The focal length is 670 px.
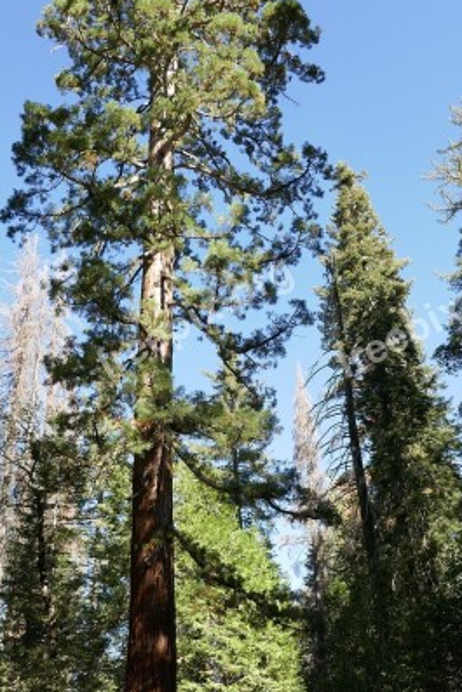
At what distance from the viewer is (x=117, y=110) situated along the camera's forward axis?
779 cm

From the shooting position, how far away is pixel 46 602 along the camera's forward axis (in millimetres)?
15164

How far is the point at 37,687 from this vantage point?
13290 mm

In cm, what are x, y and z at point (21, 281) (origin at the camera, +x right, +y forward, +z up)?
(-843, 2724, 258)

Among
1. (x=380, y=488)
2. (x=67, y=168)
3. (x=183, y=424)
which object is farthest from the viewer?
(x=380, y=488)

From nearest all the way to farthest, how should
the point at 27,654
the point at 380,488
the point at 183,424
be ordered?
the point at 183,424 → the point at 27,654 → the point at 380,488

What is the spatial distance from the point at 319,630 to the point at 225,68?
6.52 metres

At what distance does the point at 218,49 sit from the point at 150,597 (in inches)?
255

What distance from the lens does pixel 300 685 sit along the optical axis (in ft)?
57.1

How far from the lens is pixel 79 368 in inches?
288

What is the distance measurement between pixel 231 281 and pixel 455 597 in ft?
22.4

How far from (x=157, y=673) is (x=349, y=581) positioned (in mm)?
16233

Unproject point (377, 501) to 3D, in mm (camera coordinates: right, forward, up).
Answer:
(4243, 19302, -4502)

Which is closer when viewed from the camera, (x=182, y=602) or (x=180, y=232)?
(x=180, y=232)

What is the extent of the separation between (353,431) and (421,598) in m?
5.57

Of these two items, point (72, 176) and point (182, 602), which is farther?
point (182, 602)

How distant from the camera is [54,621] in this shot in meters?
14.8

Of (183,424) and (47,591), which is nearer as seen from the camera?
(183,424)

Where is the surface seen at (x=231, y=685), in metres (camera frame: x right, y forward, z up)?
(0.00, 14.82, -7.65)

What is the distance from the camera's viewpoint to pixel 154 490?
7.00 metres

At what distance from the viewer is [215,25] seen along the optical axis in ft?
27.5

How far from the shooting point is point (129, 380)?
678 centimetres

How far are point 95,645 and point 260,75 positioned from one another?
1158 centimetres
